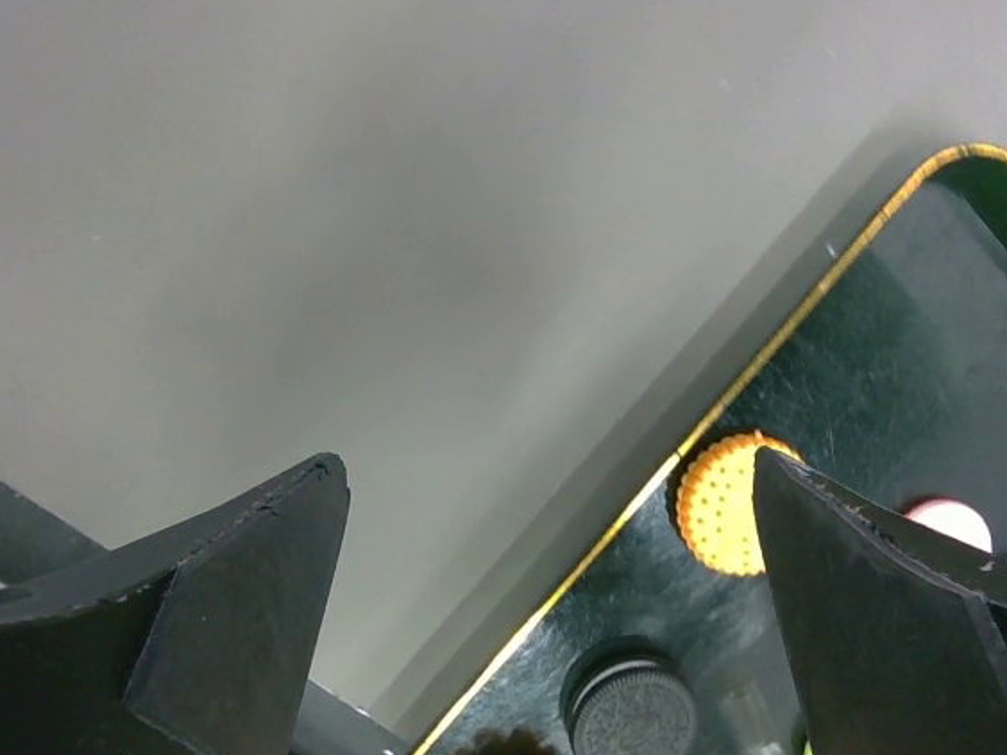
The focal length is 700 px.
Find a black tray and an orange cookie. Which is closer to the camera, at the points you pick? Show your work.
Black tray: pixel (936, 367), depth ≈ 25.6 cm
Orange cookie: pixel (714, 498), depth ≈ 23.2 cm
Depths: 23.2 < 25.6
Answer: orange cookie
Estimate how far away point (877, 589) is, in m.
0.091
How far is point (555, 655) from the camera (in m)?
0.243
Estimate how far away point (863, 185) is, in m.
0.242
